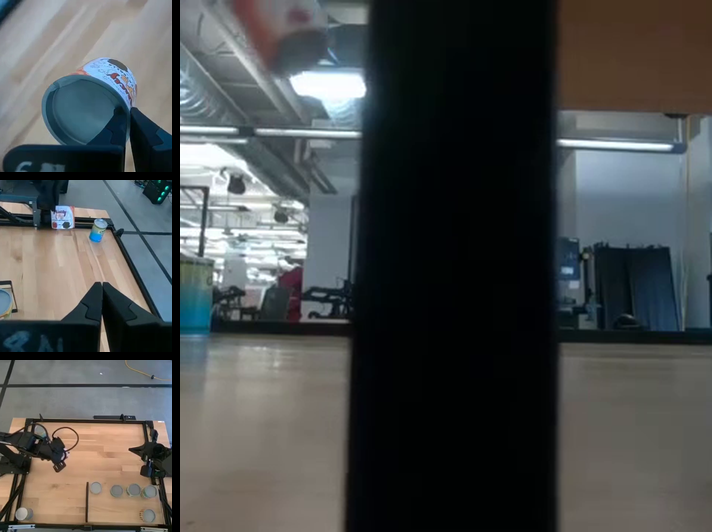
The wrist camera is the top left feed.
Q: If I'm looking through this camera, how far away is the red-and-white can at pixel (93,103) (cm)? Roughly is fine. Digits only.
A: 12
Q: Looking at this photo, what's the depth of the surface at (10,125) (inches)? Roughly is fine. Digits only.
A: 16
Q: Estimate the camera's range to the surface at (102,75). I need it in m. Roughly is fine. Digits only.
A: 0.10
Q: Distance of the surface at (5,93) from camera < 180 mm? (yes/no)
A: no
